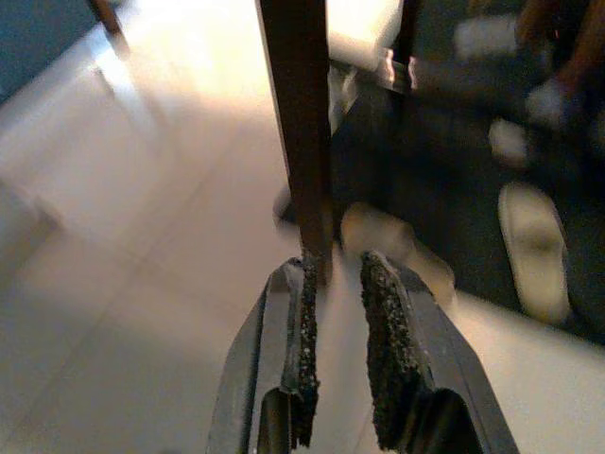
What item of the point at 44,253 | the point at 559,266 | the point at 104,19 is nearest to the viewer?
the point at 559,266

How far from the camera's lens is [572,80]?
887 mm

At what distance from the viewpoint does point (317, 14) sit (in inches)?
12.08

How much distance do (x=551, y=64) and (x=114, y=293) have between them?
1.249 metres

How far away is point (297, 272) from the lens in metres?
0.090

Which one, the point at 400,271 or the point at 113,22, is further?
the point at 113,22

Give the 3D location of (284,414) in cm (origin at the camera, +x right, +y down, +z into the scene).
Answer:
(-0.3, 3.6, 7.1)

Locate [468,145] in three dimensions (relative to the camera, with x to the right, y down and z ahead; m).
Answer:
(0.413, -0.182, 0.946)

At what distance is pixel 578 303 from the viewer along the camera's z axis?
2.318ft

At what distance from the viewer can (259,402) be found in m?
0.065

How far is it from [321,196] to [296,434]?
437mm

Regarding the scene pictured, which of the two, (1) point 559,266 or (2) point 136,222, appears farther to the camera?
(2) point 136,222

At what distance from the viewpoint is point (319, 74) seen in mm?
357

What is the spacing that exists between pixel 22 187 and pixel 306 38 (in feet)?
3.380

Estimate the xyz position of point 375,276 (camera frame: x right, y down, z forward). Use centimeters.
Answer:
(1.9, 1.5, 9.9)

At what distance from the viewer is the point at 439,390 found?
6.6cm

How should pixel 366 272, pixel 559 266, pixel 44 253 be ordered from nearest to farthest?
pixel 366 272
pixel 559 266
pixel 44 253

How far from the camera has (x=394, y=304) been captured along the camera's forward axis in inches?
3.36

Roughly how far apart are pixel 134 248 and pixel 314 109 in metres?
0.680

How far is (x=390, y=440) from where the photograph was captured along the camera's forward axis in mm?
78

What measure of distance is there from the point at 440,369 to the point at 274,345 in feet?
0.100

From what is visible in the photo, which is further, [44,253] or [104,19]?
[104,19]
